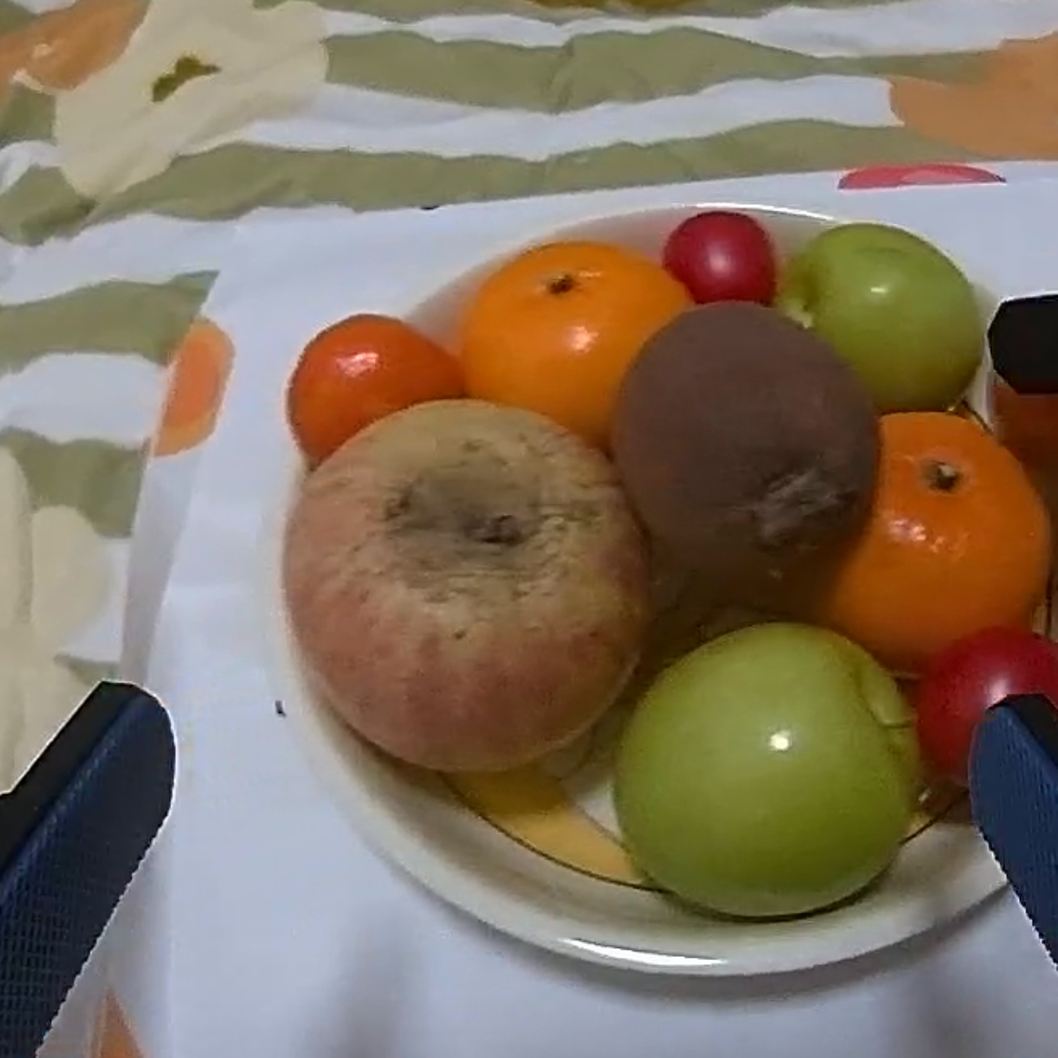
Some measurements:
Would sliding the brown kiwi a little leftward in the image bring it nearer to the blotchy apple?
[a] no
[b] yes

b

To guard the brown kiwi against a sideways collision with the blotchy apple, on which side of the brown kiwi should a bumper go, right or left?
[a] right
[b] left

b

